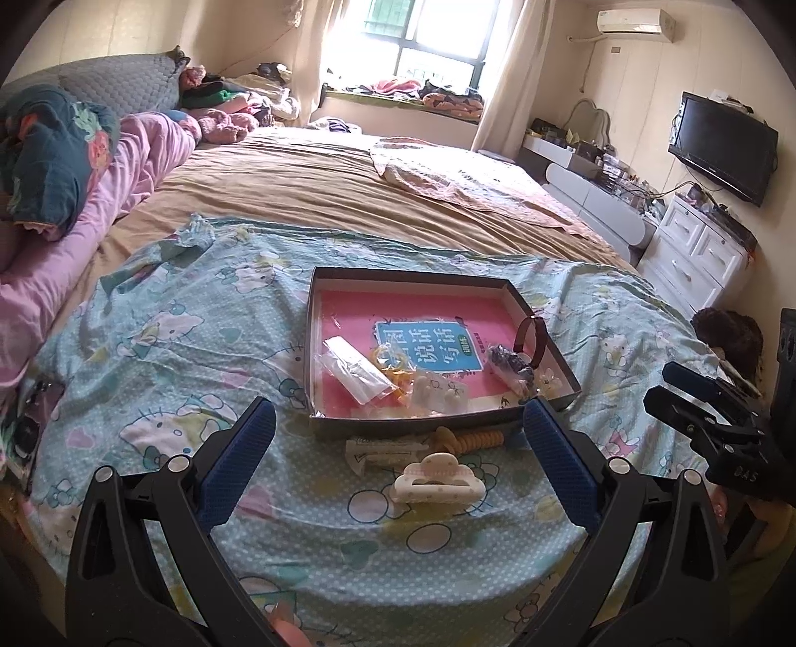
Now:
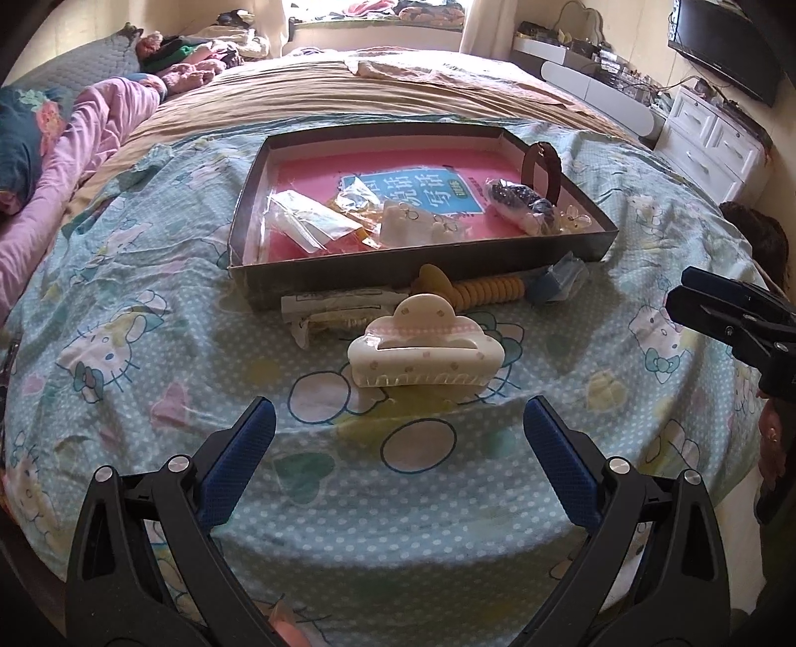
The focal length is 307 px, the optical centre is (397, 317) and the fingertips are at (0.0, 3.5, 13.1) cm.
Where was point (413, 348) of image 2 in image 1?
[433, 484]
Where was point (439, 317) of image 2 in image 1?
[449, 466]
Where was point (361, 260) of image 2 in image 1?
[400, 422]
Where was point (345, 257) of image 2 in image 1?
[390, 420]
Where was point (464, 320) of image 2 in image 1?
[463, 467]
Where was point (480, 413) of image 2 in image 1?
[466, 521]
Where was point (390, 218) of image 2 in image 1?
[420, 386]
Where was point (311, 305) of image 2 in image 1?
[367, 449]
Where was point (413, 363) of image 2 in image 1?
[432, 493]
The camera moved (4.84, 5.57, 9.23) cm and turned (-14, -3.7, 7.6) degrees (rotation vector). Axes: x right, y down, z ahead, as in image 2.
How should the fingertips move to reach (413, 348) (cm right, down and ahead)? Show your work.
In image 1: (433, 484)
Lens distortion: too large to triangulate
Depth by eye ≈ 14.3 cm
Right of the camera = (x - centre x) * depth / focal length = (413 - 397) * 14.3 / 307 = 0.7 cm
Down from the camera = (y - centre y) * depth / focal length = (348 - 317) * 14.3 / 307 = 1.4 cm
Offset = (right, down, depth) - fingertips = (0.7, 1.4, 14.3) - (0.0, 3.5, 13.1) = (0.7, -2.1, 1.2) cm
Between the fingers? no
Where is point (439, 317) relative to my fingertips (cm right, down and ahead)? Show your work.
In image 1: (449, 466)
Lens distortion: too large to triangulate
Depth by eye ≈ 15.5 cm
Right of the camera = (x - centre x) * depth / focal length = (439 - 397) * 15.5 / 307 = 2.1 cm
Down from the camera = (y - centre y) * depth / focal length = (317 - 317) * 15.5 / 307 = 0.0 cm
Offset = (right, down, depth) - fingertips = (2.1, 0.0, 15.5) - (0.0, 3.5, 13.1) = (2.1, -3.5, 2.4) cm
Between the fingers? no
